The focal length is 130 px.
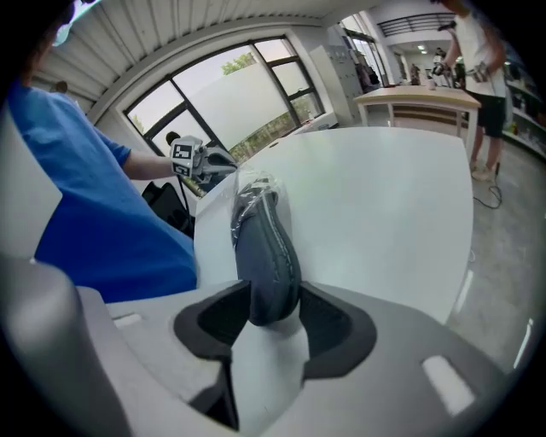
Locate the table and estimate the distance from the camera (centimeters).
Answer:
[384, 201], 14.3 centimeters

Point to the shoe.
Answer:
(265,248)

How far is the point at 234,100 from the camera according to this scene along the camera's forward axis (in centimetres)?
174.9

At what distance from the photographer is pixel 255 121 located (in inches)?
82.32

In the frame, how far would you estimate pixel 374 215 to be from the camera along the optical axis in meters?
0.14

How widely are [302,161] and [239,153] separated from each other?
229.1 cm

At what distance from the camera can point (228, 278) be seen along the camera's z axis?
19.5cm

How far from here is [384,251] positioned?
0.11m

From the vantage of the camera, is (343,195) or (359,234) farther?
(343,195)

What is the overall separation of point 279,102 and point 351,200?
9.787 feet

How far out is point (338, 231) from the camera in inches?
6.08

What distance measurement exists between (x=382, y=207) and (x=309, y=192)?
0.13m

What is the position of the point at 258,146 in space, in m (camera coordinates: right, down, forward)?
(-0.294, -1.400, 2.343)

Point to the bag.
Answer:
(253,192)

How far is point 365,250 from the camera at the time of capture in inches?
4.79

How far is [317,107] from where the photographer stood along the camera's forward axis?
2447mm

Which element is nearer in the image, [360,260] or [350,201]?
[360,260]

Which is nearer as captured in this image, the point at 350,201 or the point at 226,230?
the point at 350,201

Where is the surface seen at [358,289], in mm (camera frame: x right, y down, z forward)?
(82, 70, 101)

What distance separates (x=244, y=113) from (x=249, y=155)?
79.4cm
